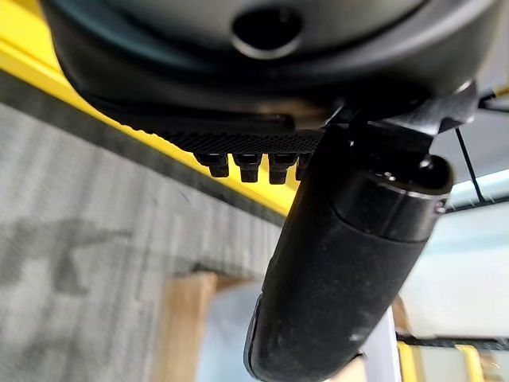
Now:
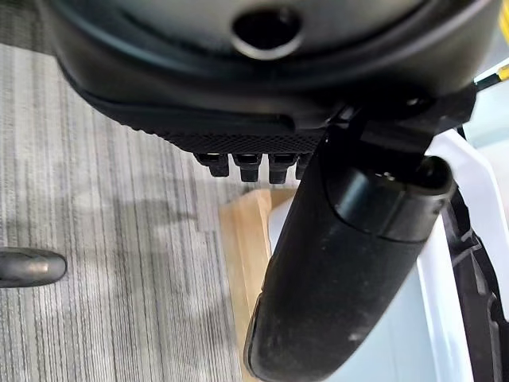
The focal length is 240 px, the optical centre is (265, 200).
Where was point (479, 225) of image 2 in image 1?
hidden
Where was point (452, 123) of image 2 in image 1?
on the gripper
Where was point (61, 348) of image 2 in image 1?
out of view
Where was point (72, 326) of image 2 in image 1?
out of view
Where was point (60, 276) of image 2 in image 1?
out of view
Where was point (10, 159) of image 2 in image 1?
out of view
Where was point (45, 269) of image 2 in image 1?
out of view
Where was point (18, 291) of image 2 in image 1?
out of view
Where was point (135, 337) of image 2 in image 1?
out of view
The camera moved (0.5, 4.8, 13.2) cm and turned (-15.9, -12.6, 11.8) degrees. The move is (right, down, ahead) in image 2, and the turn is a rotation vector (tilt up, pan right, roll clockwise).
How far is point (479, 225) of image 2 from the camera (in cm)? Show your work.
Same point in image 1: hidden, so can't triangulate
Depth: about 51.7 cm
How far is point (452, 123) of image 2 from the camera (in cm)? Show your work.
Same point in image 1: it moves with the camera, so can't triangulate
Depth: about 5.6 cm
